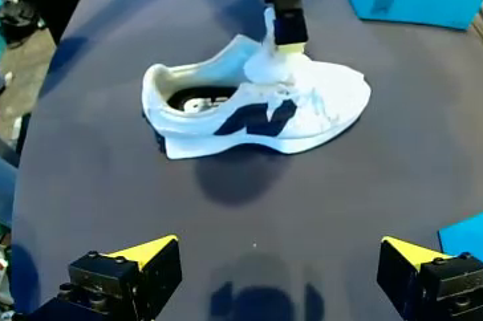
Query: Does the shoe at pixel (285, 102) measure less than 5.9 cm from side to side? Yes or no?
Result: no
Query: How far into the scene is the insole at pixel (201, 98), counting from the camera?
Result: 34 cm from the camera.
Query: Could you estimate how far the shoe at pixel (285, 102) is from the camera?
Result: Roughly 32 cm.
